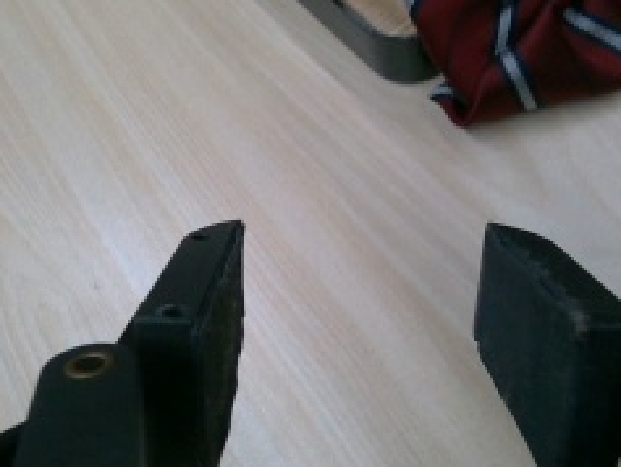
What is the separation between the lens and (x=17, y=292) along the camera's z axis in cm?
22.8

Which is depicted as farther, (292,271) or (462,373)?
(292,271)

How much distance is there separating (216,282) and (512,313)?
0.145 feet

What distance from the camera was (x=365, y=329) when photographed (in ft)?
0.63

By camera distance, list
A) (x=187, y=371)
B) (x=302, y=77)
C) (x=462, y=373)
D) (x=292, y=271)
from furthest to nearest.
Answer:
(x=302, y=77), (x=292, y=271), (x=462, y=373), (x=187, y=371)

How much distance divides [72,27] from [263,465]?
21.0 centimetres

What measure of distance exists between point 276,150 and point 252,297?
5.7 cm

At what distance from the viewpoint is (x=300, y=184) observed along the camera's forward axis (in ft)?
0.70

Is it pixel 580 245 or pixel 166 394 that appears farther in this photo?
pixel 580 245

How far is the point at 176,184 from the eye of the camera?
0.22m

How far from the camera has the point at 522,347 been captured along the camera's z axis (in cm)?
8.2

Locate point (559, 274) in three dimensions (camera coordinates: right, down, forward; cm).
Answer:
(3.4, 0.6, 7.8)

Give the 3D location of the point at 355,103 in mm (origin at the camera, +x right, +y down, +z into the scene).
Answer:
(17, -49, 216)

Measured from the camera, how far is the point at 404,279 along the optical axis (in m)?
0.19

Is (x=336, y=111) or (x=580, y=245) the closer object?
(x=580, y=245)

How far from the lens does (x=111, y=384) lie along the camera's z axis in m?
0.06

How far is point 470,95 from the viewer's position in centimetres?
18.6

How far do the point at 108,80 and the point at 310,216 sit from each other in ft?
0.38

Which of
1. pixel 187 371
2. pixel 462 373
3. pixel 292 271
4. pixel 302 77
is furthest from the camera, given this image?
pixel 302 77

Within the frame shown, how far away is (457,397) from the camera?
0.18 meters

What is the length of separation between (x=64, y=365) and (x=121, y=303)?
155mm

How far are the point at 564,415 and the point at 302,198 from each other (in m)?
0.15

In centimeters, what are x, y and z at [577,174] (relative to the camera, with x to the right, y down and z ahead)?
(8.9, -2.0, 19.0)
